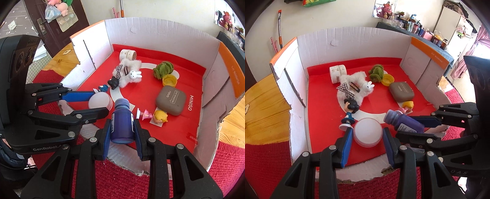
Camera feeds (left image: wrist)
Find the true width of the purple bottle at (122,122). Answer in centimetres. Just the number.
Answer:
2.6
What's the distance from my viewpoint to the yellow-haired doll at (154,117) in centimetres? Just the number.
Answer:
12.8
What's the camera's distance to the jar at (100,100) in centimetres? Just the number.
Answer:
14.7
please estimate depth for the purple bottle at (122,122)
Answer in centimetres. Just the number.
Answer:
10.3
